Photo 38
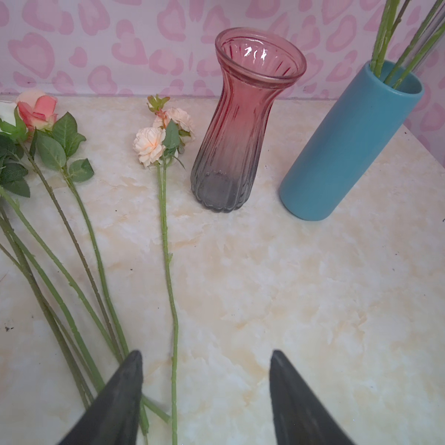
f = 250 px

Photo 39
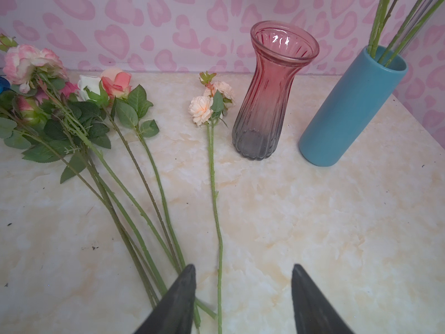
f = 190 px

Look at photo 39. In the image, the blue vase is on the right.
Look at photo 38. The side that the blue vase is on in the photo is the right.
